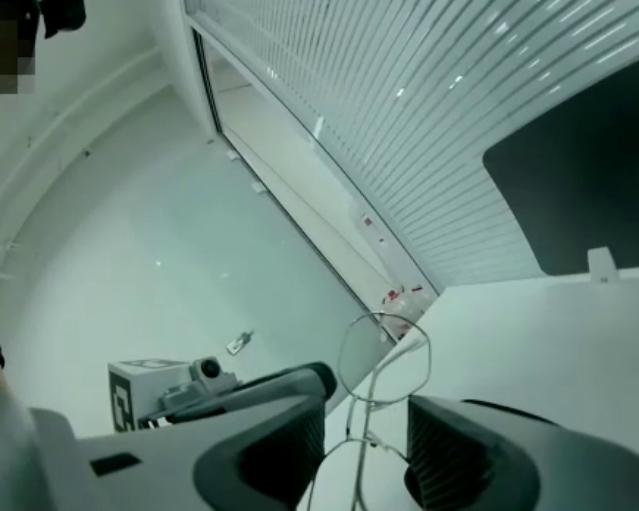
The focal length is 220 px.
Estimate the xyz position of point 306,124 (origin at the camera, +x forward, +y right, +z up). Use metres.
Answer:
(0.648, -0.051, 0.398)

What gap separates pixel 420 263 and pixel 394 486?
54.2 centimetres

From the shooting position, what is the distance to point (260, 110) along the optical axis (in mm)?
2022

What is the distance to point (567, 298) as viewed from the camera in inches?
7.99

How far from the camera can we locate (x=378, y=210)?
622 mm

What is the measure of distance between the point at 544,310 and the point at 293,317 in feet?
4.406

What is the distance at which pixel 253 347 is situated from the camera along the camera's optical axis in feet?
4.457

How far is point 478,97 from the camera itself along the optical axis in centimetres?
23.7

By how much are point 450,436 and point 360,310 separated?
58.05 inches

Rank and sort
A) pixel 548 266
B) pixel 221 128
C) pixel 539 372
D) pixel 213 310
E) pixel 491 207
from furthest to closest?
1. pixel 221 128
2. pixel 213 310
3. pixel 491 207
4. pixel 548 266
5. pixel 539 372

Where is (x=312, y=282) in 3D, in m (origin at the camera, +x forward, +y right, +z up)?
(1.481, -0.051, -0.179)

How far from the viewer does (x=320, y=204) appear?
1.874 meters

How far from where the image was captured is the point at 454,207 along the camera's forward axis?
1.291 ft

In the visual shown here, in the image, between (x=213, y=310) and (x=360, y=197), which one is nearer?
(x=360, y=197)

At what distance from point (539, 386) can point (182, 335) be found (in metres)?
1.695

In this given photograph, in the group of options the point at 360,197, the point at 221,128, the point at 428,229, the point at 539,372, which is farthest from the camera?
the point at 221,128

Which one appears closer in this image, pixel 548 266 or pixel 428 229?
pixel 548 266

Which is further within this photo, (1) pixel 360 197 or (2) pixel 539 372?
(1) pixel 360 197

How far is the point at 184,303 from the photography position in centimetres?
137.4

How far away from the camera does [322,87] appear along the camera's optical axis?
19.41 inches

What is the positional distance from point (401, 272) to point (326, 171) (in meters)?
1.092

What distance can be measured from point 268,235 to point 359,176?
1.019m

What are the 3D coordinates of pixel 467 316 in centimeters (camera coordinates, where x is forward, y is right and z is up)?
(37.0, 29.7, -11.8)
